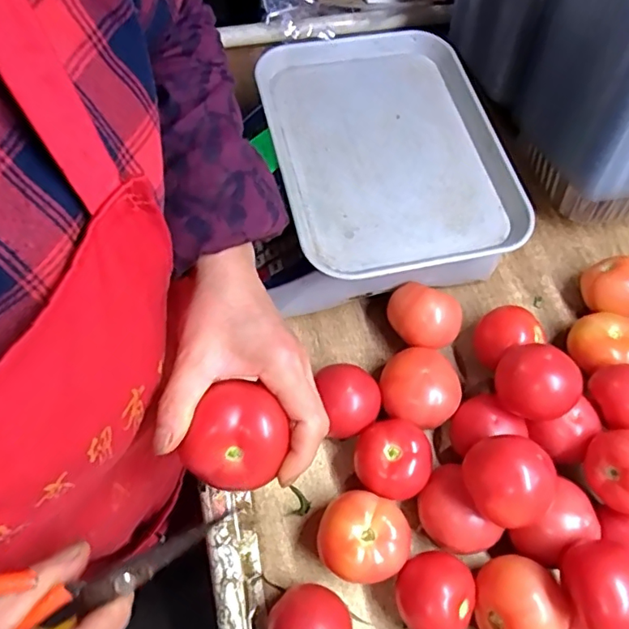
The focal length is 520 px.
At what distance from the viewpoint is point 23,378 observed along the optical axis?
0.20 metres

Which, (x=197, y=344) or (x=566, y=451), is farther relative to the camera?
(x=566, y=451)

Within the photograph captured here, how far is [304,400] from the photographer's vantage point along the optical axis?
0.30 meters

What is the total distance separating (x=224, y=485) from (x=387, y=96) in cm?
43.0

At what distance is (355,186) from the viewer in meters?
0.49

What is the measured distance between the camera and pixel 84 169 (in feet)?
0.68

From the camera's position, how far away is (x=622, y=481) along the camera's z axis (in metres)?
0.41

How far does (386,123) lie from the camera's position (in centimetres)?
53.4

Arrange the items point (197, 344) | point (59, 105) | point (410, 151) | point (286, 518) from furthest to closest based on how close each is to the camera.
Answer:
point (410, 151), point (286, 518), point (197, 344), point (59, 105)

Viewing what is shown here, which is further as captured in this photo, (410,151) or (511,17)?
(511,17)

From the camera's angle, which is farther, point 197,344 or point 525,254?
point 525,254

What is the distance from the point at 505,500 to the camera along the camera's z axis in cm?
38.8

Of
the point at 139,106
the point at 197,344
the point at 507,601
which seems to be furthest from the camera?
the point at 507,601

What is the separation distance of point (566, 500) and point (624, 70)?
369 mm

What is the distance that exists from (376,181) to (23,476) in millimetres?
385

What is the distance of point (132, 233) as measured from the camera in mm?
240

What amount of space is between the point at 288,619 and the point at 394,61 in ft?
1.78

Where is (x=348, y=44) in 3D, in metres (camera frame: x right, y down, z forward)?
(0.037, -0.296, 0.574)

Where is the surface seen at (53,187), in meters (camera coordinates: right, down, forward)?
(-0.103, -0.050, 0.206)

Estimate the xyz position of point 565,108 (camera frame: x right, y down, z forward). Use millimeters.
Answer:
(265, -218, 552)

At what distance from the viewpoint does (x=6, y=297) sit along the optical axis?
20.0 cm

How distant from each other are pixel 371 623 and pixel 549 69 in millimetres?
580

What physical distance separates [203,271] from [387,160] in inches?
10.51
